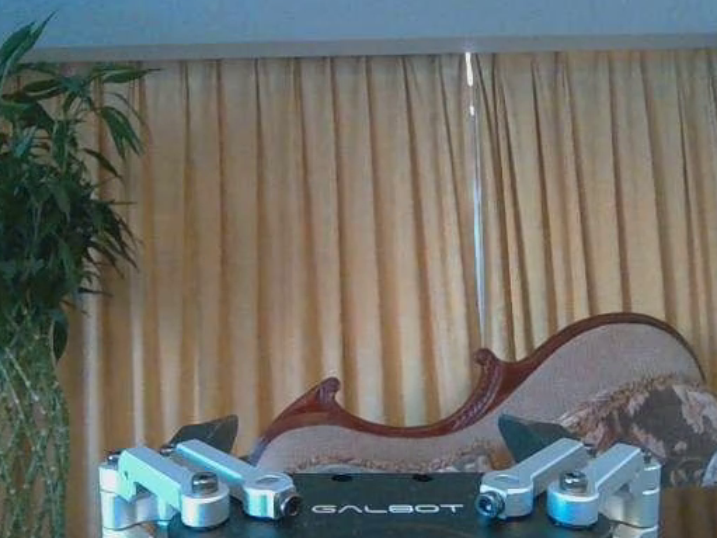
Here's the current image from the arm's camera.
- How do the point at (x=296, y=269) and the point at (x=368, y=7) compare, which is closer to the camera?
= point at (x=368, y=7)
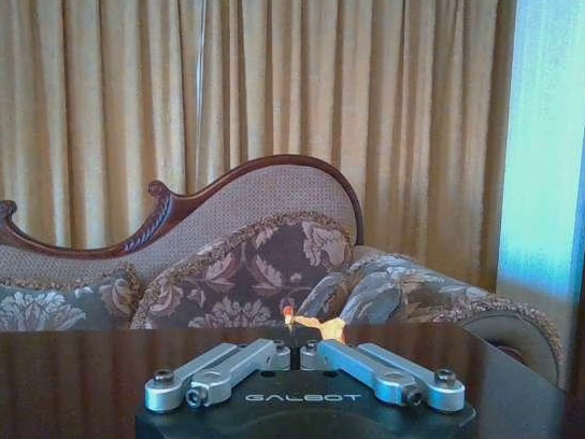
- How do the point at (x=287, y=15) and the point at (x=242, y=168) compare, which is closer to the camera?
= point at (x=242, y=168)
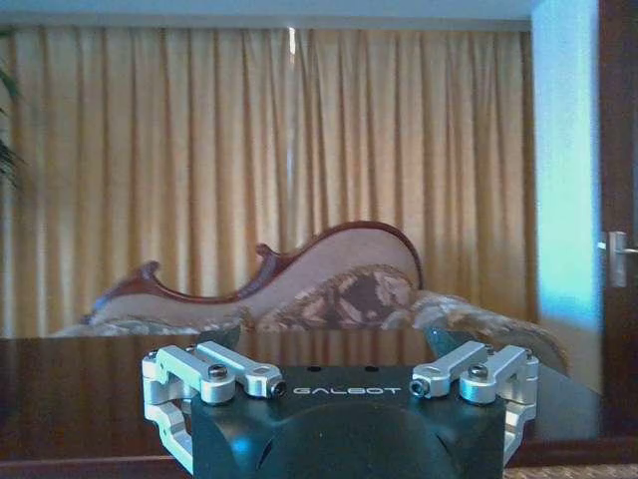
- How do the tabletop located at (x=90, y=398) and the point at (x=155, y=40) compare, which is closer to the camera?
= tabletop located at (x=90, y=398)
